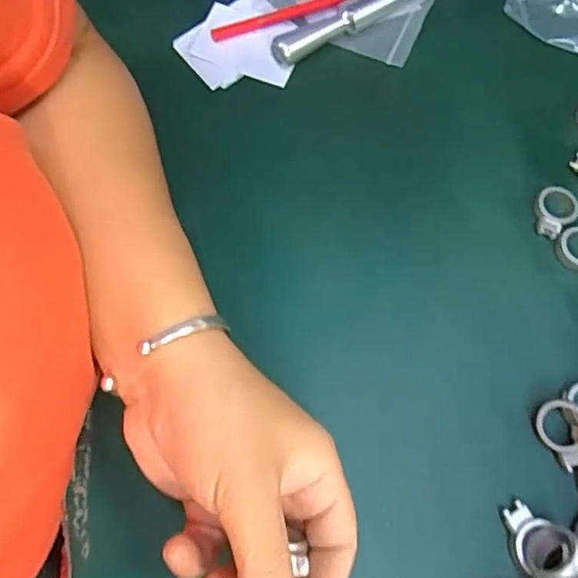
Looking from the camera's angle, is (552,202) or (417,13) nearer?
(552,202)

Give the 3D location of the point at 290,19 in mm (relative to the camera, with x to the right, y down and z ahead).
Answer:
(1, -204, 391)

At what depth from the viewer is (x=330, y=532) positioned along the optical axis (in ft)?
0.793

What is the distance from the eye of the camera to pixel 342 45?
0.394m

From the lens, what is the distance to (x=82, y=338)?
0.807ft

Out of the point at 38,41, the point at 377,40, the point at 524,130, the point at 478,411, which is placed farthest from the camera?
the point at 377,40

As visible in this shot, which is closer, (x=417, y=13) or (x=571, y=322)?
(x=571, y=322)

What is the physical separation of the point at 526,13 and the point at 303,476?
36.9 centimetres

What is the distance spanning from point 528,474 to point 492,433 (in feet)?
0.084

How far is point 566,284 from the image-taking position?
33.1cm

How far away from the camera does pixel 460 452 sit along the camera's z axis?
0.308 meters

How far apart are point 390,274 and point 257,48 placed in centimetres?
19.2

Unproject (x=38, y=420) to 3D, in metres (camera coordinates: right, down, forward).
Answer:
(-0.098, 0.050, 0.233)

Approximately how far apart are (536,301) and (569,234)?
0.048 metres

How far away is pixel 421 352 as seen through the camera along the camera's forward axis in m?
0.334

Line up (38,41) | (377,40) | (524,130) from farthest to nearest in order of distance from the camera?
(377,40) > (524,130) > (38,41)

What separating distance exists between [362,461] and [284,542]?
0.109 m

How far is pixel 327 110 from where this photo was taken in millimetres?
382

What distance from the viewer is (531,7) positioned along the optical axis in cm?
39.1

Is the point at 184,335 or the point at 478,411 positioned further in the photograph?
the point at 478,411

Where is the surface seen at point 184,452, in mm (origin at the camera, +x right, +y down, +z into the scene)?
(-38, 59, 218)

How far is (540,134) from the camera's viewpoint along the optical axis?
1.180 ft

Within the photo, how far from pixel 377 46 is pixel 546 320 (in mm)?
237
